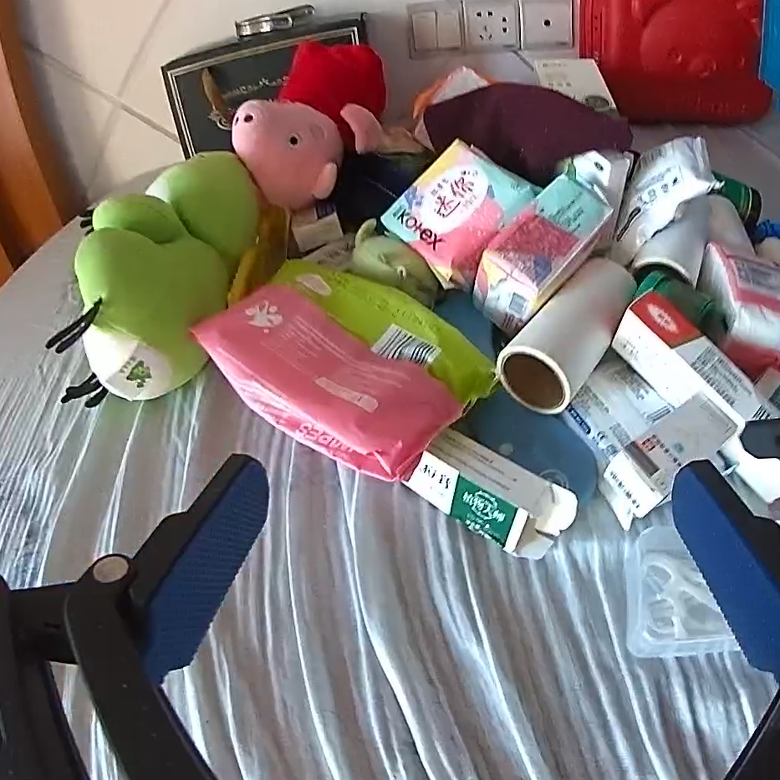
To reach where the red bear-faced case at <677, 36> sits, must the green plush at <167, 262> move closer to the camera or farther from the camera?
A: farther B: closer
A

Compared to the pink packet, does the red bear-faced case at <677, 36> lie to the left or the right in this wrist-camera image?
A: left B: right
B

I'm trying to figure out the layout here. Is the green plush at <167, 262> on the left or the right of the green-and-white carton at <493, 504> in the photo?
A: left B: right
A

